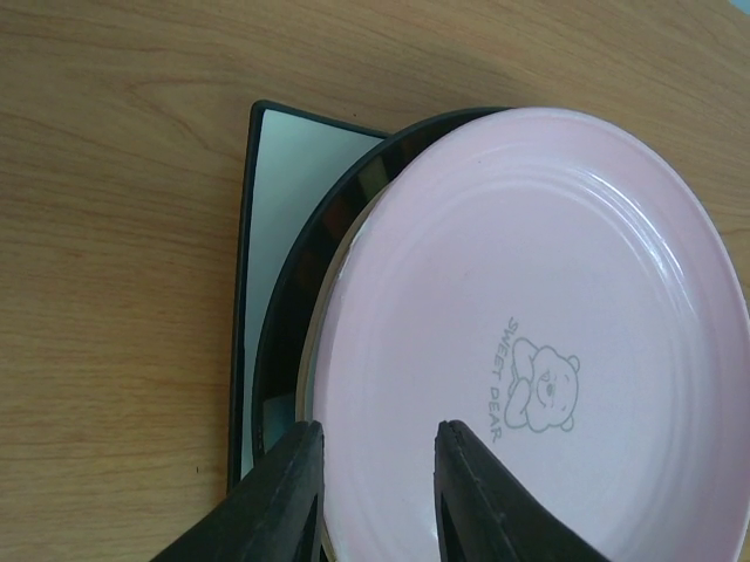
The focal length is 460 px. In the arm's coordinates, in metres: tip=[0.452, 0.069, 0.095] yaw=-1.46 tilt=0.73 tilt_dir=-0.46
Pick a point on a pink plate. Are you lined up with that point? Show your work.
Pink plate: pixel (537, 292)
Where the gripper would land if it went straight down: (328, 430)
Gap right in the picture ≈ 0.090 m
Gap up in the picture ≈ 0.044 m
Picture right, in the arm's axes = (cos(yaw), sin(yaw)) = (cos(-1.46), sin(-1.46)) = (0.111, -0.994)
Picture up, in the arm's axes = (-sin(yaw), cos(yaw)) = (0.994, 0.111)
Move = gap right × picture right + gap up × picture up = 0.090 × (0.111, -0.994) + 0.044 × (0.994, 0.111) = (0.054, -0.085) m
New position = tip + move = (0.452, 0.069) + (0.054, -0.085) = (0.506, -0.016) m
Length of the move = √(0.054² + (-0.085)²) = 0.101 m
Lined up (within 0.02 m)? 0.101 ≥ 0.02, so no
